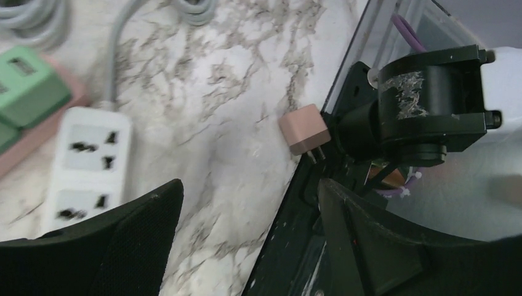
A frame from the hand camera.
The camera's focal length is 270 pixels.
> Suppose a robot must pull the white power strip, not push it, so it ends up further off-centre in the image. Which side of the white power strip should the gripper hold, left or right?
Left.
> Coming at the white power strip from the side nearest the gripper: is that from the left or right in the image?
Right.
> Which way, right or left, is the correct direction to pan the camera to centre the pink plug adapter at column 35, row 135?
Left.
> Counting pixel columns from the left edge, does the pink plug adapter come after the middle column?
No.
